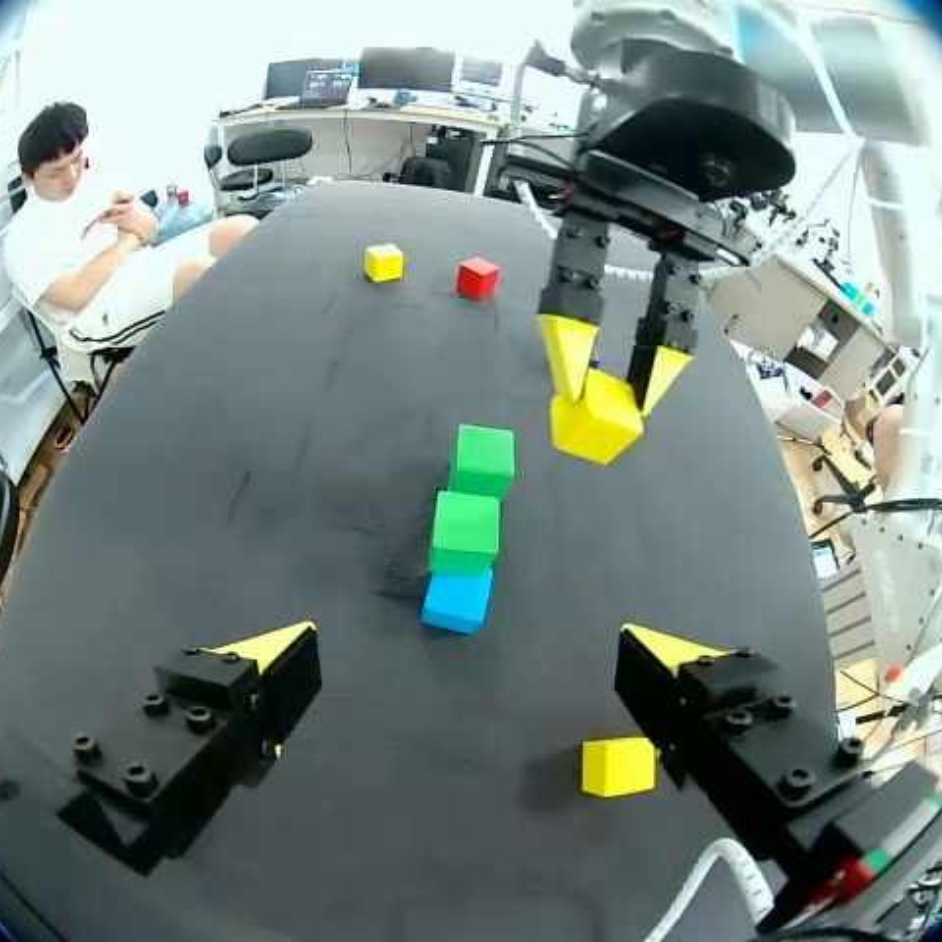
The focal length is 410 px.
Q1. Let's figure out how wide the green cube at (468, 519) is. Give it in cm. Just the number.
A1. 3.1

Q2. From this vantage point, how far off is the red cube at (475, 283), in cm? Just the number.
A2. 38.5

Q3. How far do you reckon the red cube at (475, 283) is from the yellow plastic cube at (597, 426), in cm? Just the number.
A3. 27.7

